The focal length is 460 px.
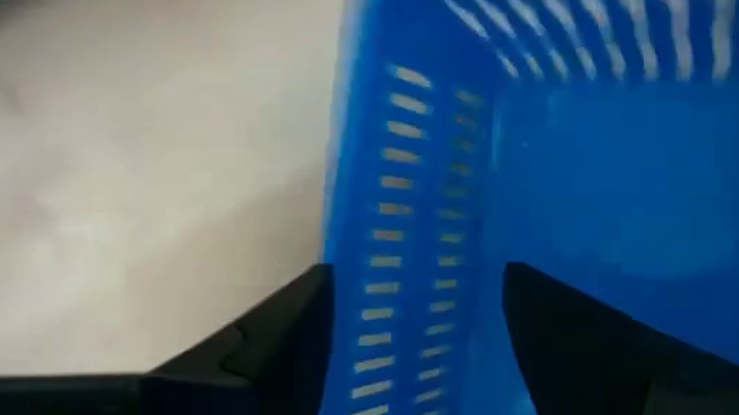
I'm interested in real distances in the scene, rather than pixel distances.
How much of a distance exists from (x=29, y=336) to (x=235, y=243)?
77mm

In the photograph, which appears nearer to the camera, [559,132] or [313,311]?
[313,311]

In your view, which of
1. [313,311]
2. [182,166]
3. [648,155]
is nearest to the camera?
[313,311]

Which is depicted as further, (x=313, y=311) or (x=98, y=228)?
(x=98, y=228)

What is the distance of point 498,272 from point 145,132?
0.119 meters

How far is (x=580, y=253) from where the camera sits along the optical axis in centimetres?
13.0

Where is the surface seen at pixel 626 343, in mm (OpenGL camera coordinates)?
(37, -20, -65)

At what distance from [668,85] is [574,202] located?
0.039m

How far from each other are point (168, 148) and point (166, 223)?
0.079 feet

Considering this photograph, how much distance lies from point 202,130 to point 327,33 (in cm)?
5.0

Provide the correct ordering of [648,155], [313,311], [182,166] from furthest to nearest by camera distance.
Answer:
1. [182,166]
2. [648,155]
3. [313,311]

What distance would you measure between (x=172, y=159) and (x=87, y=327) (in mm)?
63

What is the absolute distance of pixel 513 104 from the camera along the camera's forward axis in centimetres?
13.7

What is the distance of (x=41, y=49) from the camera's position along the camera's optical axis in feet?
0.482

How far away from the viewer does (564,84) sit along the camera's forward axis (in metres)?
0.131

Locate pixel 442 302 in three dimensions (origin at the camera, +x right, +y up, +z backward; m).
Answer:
(0.021, -0.027, -0.134)

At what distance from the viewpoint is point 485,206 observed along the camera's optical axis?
140 millimetres

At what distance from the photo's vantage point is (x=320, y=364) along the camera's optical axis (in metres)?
0.090

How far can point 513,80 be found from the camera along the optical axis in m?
0.135

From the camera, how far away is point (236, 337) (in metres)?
0.070

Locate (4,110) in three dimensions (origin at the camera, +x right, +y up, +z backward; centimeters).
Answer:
(-11.8, 3.2, -14.9)

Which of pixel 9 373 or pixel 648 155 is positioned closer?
pixel 648 155

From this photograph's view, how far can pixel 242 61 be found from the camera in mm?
144
